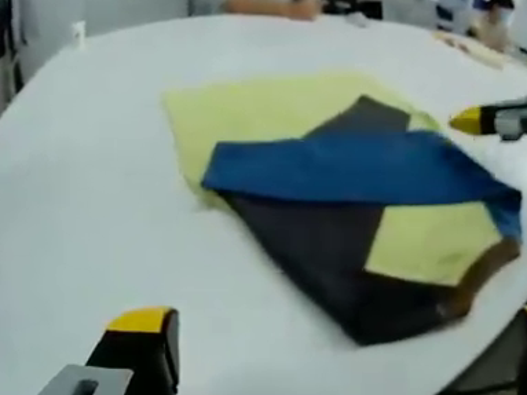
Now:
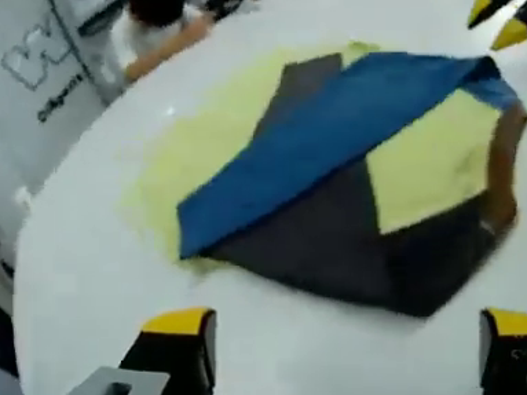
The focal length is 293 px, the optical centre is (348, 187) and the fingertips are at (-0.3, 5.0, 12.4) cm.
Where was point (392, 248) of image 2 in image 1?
[366, 284]
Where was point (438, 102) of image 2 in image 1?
[460, 202]
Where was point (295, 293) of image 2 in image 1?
[276, 270]
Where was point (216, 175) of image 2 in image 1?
[262, 143]
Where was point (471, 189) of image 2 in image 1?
[445, 278]
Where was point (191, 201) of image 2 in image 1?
[232, 148]
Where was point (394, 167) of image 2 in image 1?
[400, 228]
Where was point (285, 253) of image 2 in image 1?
[284, 237]
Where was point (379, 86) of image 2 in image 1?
[424, 161]
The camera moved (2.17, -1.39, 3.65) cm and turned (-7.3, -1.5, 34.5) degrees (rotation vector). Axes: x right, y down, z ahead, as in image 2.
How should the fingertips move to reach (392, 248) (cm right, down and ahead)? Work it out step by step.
In image 1: (366, 284)
Lens distortion: small
Corrected for the turn = (366, 284) rotated by (7.3, 1.5, -34.5) degrees = (412, 218)
Disparity in y = 218 - 248 = -30 px
Pixels from centre = 218 - 187 = 31 px
Depth = (focal length × move down - pixels from centre × move ahead) / disparity = (293 × (-1.39) - 31 × 3.65) / (-30) = (-407.27 - 113.15) / (-30) = -520.42 / (-30) = 17.3 cm
Right of the camera = (x - centre x) × depth / focal length = (392 - 348) × 17.3 / 293 = 2.6 cm
Down from the camera = (y - centre y) × depth / focal length = (248 - 187) × 17.3 / 293 = 3.6 cm
Offset = (right, down, depth) - fingertips = (2.6, 3.6, 17.3) - (-0.3, 5.0, 12.4) = (2.9, -1.4, 4.9) cm
Between the fingers? no
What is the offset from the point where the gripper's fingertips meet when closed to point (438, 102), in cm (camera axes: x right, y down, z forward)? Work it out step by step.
In image 1: (460, 202)
Lens distortion: small
Corrected for the turn = (460, 202) rotated by (7.3, 1.5, -34.5) degrees = (448, 97)
Disparity in x = 448 - 438 = 10 px
Pixels from centre = 448 - 348 = 100 px
Depth = (focal length × move right - pixels from centre × move ahead) / disparity = (293 × 2.17 - 100 × 3.65) / 10 = (635.81 - 365) / 10 = 270.81 / 10 = 27.1 cm
Right of the camera ≈ 8.8 cm
Down from the camera ≈ -8.4 cm
Offset = (right, down, depth) - fingertips = (8.8, -8.4, 27.1) - (-0.3, 5.0, 12.4) = (9.1, -13.4, 14.7) cm
Between the fingers? no
